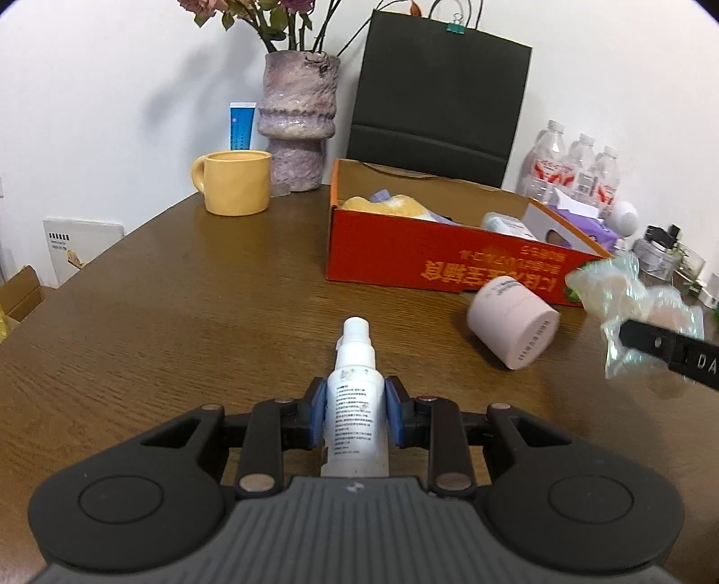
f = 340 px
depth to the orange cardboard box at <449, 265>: 303 millimeters.
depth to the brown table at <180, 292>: 263 millimeters.
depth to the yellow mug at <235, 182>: 395 millimeters.
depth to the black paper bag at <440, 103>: 432 millimeters.
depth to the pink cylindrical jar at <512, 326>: 214 millimeters.
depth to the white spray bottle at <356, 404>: 130 millimeters.
